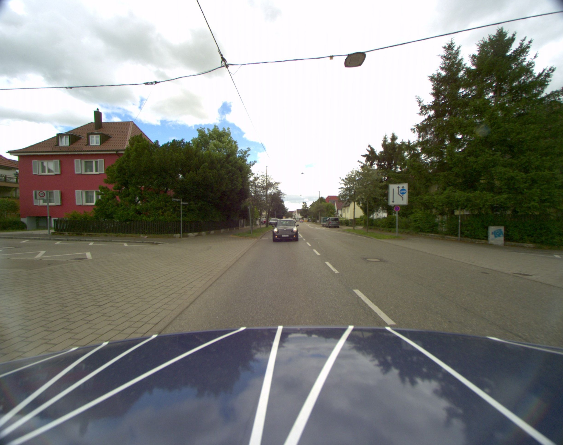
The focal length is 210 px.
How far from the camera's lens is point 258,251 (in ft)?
35.8

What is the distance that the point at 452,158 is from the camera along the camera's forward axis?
42.9ft

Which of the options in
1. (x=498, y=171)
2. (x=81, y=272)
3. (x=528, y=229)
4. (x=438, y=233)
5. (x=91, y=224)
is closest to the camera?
(x=81, y=272)

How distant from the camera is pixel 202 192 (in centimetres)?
1476

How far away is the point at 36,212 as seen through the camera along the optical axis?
64.9 feet

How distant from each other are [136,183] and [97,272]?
29.2 feet

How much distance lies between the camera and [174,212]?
1545 cm

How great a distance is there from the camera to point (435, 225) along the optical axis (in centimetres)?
1562

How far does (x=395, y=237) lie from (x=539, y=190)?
287 inches

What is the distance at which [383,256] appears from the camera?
8.56m

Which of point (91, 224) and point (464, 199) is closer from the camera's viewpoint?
point (464, 199)

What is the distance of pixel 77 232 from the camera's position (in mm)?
14215

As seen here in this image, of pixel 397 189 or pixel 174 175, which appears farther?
pixel 397 189

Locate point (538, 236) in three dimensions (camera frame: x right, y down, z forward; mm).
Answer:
(14756, 824, 12095)

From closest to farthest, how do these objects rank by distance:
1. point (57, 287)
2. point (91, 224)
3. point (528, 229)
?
1. point (57, 287)
2. point (528, 229)
3. point (91, 224)

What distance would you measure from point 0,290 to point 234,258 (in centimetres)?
602

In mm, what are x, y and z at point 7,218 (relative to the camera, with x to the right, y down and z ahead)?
(-23918, -349, 18094)

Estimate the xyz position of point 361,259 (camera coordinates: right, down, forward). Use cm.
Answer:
(303, 142, 796)

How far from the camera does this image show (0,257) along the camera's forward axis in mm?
8389

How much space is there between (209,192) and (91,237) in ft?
27.3

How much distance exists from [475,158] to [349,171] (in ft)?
40.5

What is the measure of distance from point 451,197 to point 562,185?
4.63m

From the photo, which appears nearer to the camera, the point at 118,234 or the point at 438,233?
the point at 118,234
